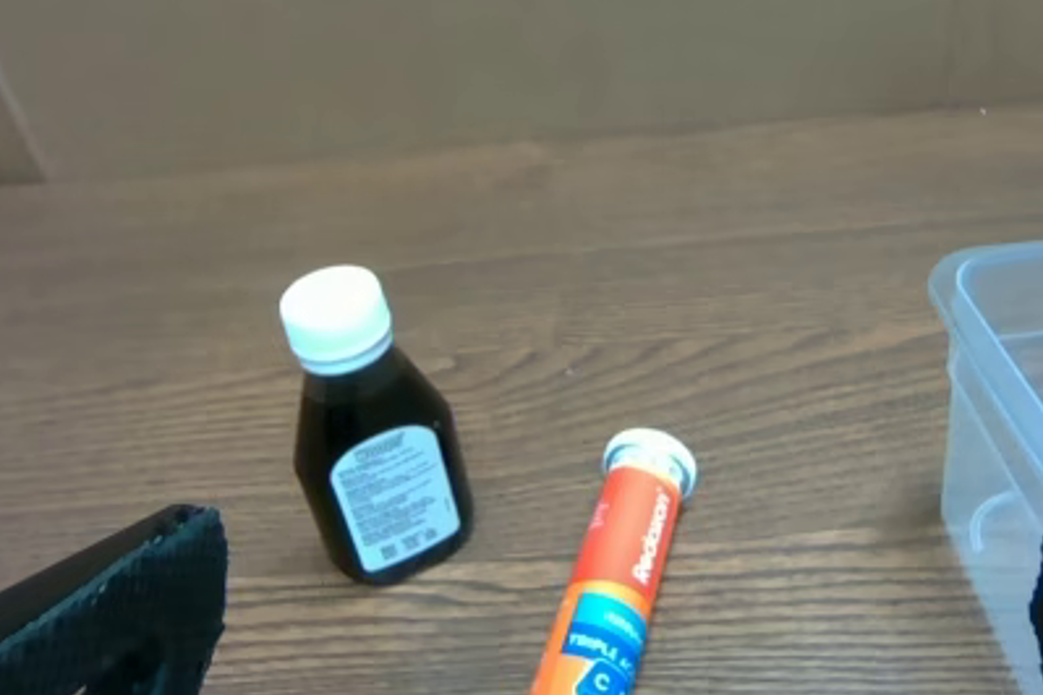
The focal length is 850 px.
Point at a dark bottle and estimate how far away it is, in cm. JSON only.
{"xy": [377, 450], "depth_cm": 26.7}
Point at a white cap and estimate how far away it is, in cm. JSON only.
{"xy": [338, 317], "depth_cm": 25.2}
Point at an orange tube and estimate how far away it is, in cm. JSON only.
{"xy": [599, 636], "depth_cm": 24.0}
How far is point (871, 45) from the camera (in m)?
0.58
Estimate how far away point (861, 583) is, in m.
0.28
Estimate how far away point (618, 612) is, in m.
0.25
